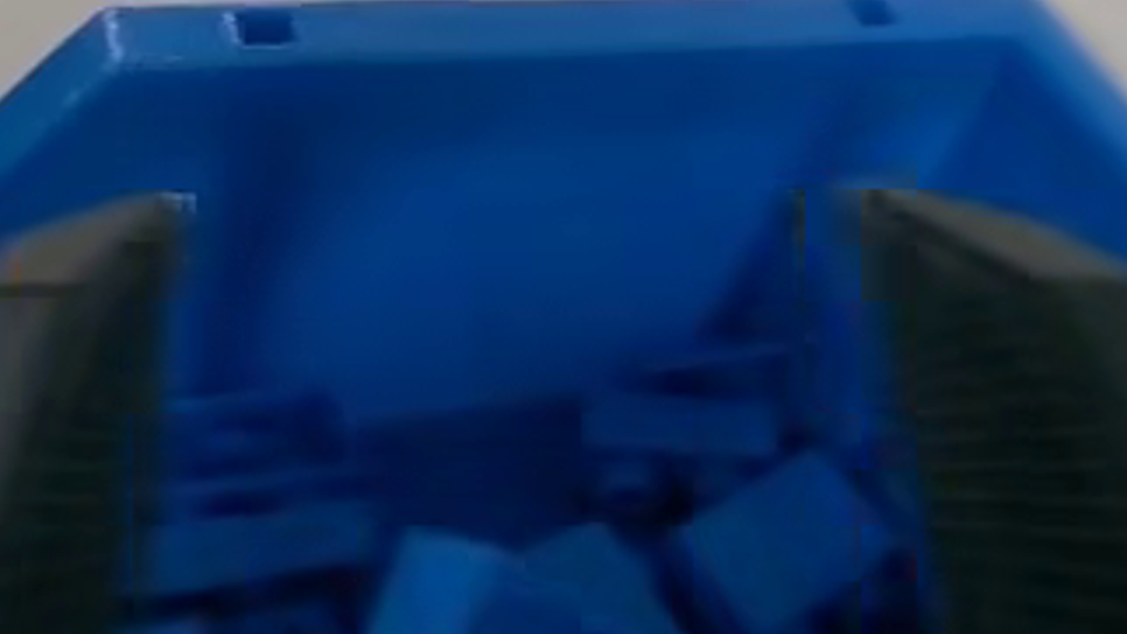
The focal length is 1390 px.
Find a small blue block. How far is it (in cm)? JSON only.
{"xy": [792, 537], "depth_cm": 20.8}
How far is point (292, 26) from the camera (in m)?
0.171
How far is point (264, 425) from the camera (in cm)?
20.5
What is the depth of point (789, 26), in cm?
20.2
